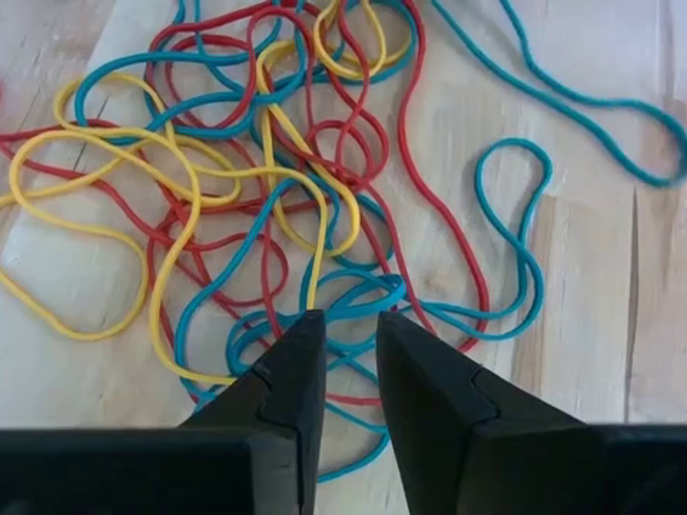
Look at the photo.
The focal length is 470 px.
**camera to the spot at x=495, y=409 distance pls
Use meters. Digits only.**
0.065

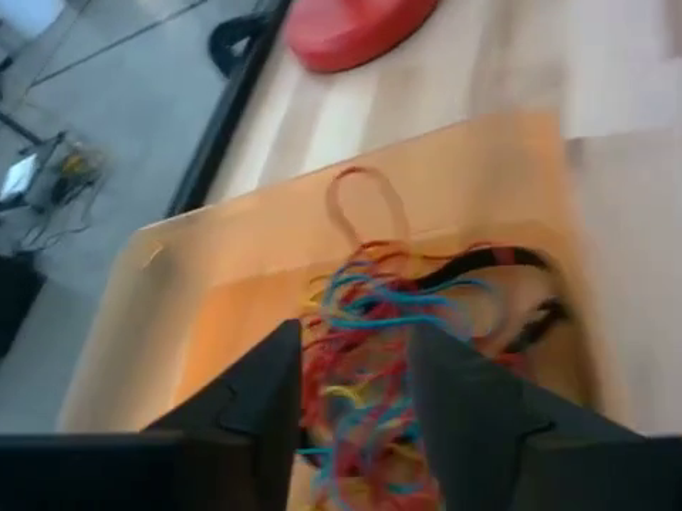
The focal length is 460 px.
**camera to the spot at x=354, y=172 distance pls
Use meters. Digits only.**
0.225

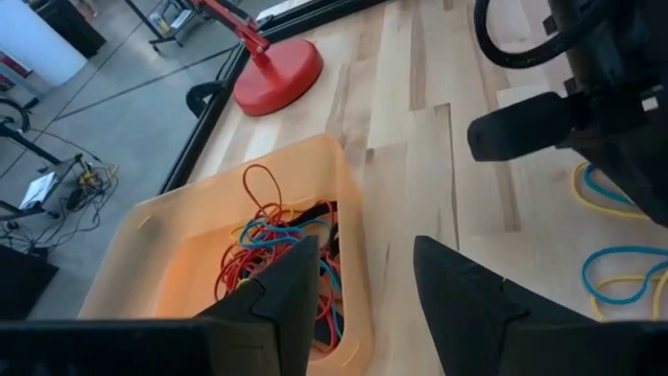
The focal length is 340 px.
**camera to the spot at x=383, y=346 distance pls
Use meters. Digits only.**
0.229

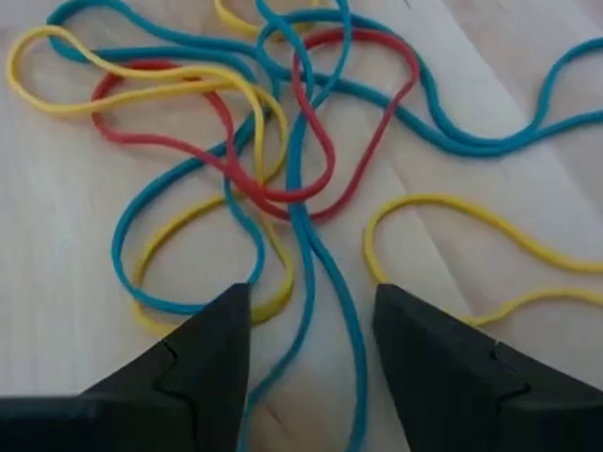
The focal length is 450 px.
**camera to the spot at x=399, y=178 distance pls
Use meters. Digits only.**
0.118

